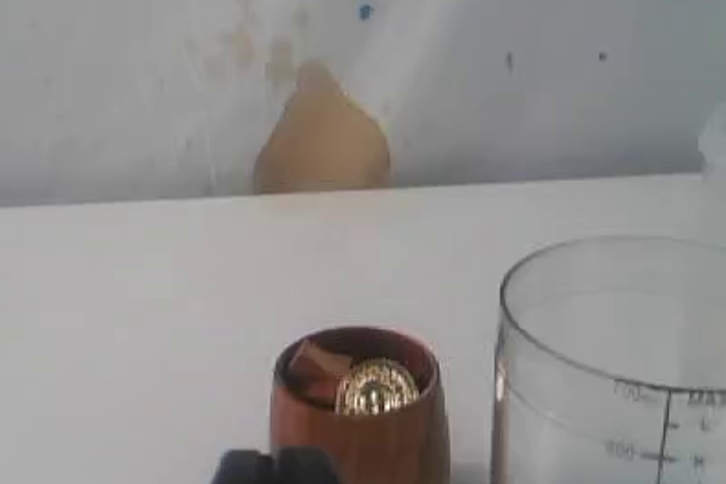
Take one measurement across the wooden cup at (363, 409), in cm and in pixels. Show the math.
True size ≈ 8.4 cm
Opposite edges: (290, 346), (448, 482)
Size in pixels = √((448 − 290)² + (482 − 346)²) = 208 px
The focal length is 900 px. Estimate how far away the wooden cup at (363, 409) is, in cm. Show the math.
Distance = focal length × true size / size in pixels = 900 × 8.4 / 208 = 36.3 cm
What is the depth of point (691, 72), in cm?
71.7
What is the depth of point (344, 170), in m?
0.763
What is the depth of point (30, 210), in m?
0.756
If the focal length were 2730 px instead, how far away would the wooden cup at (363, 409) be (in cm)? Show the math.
Distance = focal length × true size / size in pixels = 2730 × 8.4 / 208 = 110.2 cm
